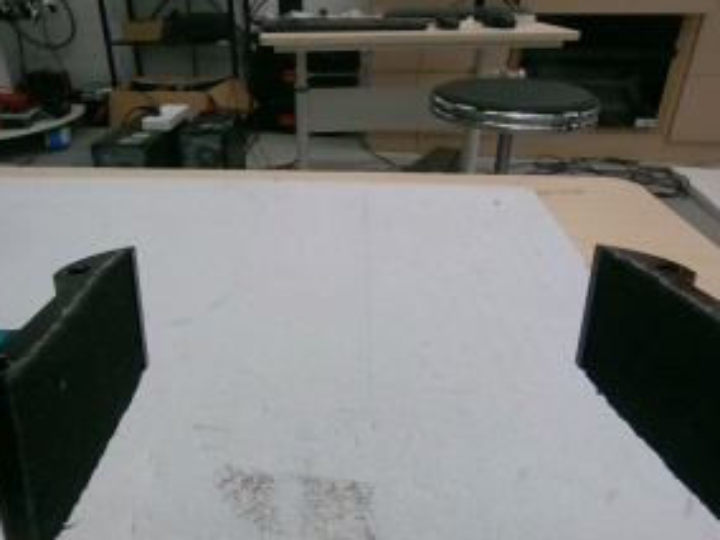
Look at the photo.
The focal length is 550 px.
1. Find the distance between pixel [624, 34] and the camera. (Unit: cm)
Pixel [624, 34] sits about 238.7 cm away.
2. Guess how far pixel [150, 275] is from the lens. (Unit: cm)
About 29.6 cm.
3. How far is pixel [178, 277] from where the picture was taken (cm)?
It's roughly 29.3 cm from the lens.
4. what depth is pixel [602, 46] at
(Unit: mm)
Depth: 2419 mm.
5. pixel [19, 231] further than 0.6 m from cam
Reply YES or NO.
NO.
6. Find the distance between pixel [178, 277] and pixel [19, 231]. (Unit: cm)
Best guess: 13.4 cm.
